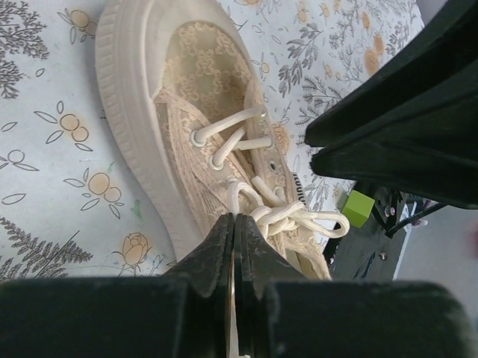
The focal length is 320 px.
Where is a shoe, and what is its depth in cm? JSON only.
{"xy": [187, 37], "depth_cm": 17.1}
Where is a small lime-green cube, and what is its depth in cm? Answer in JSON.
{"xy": [358, 205], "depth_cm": 33.6}
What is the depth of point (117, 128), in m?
0.177
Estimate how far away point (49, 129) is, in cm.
16.8
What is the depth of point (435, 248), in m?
0.506
